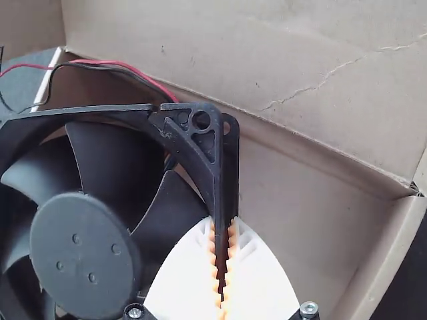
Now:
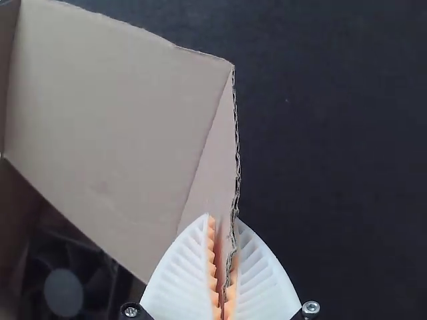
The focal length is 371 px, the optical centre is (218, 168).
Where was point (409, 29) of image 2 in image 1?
out of view
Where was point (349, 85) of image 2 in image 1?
out of view
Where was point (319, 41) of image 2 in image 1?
out of view
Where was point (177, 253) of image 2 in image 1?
moved
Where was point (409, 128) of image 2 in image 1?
out of view
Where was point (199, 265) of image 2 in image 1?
moved
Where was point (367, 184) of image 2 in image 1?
out of view
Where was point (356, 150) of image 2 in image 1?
out of view
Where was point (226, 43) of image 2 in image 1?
out of view
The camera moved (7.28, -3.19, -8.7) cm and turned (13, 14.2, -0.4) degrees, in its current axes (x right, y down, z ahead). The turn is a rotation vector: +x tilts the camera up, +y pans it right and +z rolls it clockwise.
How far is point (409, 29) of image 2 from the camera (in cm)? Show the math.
Same point in image 1: out of view, so can't triangulate
Depth ≈ 34.1 cm
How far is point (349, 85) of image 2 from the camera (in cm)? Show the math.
Same point in image 1: out of view, so can't triangulate
Depth ≈ 32.6 cm
